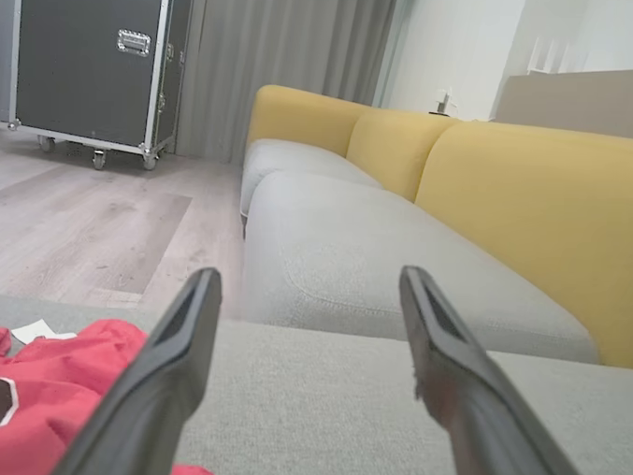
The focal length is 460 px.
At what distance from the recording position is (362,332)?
659 millimetres

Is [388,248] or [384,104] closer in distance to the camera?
[388,248]

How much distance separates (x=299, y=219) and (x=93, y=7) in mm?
1938

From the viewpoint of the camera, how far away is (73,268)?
4.192 feet

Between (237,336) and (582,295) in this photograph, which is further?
(582,295)

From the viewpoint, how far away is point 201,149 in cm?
353.6

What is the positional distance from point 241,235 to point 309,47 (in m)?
2.103

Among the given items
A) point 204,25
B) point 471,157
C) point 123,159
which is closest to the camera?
point 471,157

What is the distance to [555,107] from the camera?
1.557 m

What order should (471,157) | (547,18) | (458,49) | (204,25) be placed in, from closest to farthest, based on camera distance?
(471,157) < (547,18) < (458,49) < (204,25)

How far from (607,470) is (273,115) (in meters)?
2.637

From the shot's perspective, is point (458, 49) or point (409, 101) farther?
point (409, 101)

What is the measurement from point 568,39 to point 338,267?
1705mm

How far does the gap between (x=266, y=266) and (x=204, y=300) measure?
72.3cm

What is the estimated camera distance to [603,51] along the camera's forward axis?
1699 mm

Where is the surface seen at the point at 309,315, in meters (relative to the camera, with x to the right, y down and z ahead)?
(-0.011, 0.113, 0.657)

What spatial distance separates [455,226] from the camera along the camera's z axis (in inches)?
54.71

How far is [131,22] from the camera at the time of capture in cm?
225.0

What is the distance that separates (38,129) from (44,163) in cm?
18.6

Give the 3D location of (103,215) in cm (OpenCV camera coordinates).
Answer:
(-83.0, -8.5, 176.5)

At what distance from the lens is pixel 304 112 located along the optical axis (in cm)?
275.7

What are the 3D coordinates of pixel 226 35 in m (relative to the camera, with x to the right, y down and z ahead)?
(-0.654, -1.471, 3.344)

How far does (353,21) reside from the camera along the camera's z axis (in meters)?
3.462
